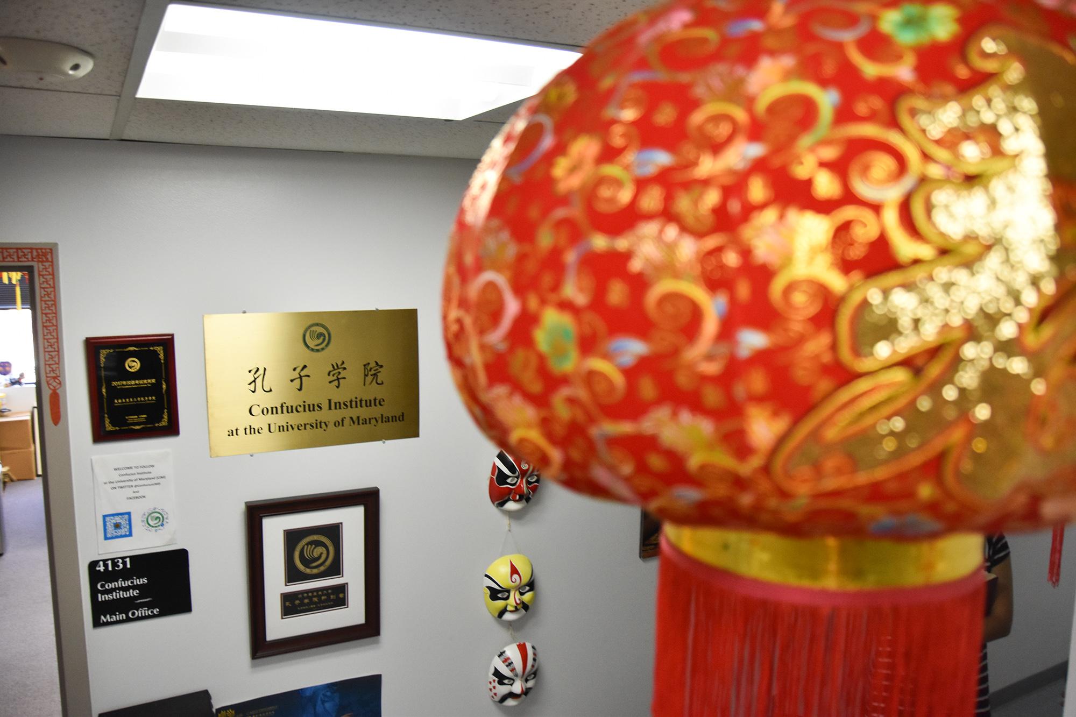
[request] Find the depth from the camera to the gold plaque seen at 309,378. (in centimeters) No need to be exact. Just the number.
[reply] 257
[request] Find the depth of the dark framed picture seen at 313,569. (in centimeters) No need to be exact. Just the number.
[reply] 264
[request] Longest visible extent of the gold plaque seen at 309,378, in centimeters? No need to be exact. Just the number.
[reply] 61
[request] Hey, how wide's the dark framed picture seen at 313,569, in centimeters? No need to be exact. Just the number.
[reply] 41
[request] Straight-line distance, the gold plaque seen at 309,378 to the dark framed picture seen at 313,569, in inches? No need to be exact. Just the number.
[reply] 22
